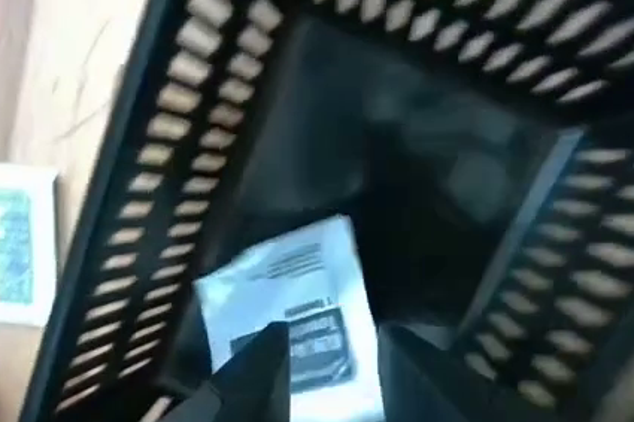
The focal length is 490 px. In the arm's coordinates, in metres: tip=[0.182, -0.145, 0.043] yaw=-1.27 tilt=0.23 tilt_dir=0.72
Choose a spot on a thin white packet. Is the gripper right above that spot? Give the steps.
Thin white packet: pixel (293, 281)
Where the gripper would land: (340, 310)
Offset right in the picture: about -0.014 m
Offset up in the picture: about 0.008 m
Picture right, in the arm's axes = (cos(yaw), sin(yaw)) = (cos(-1.27), sin(-1.27)) = (0.296, -0.955)
Picture up, in the arm's axes = (-sin(yaw), cos(yaw)) = (0.955, 0.296)
Move = offset right * picture right + offset up * picture up = -0.014 * (0.296, -0.955) + 0.008 * (0.955, 0.296) = (0.003, 0.016) m
New position = tip + move = (0.182, -0.145) + (0.003, 0.016) = (0.185, -0.129) m
Distance to move = sqrt(0.003^2 + 0.016^2) = 0.016 m
Lined up (within 0.02 m)? 0.016 < 0.02, so yes
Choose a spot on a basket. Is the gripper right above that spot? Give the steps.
Basket: pixel (524, 127)
Where the gripper would land: (340, 310)
Offset right in the picture: about 0.052 m
Offset up in the picture: about 0.053 m
Picture right, in the arm's axes = (cos(yaw), sin(yaw)) = (cos(-1.27), sin(-1.27)) = (0.296, -0.955)
Picture up, in the arm's axes = (-sin(yaw), cos(yaw)) = (0.955, 0.296)
Move = offset right * picture right + offset up * picture up = 0.052 * (0.296, -0.955) + 0.053 * (0.955, 0.296) = (0.066, -0.034) m
New position = tip + move = (0.182, -0.145) + (0.066, -0.034) = (0.248, -0.179) m
Distance to move = sqrt(0.066^2 + (-0.034)^2) = 0.074 m
Lined up (within 0.02 m)? 0.074 >= 0.02, so no
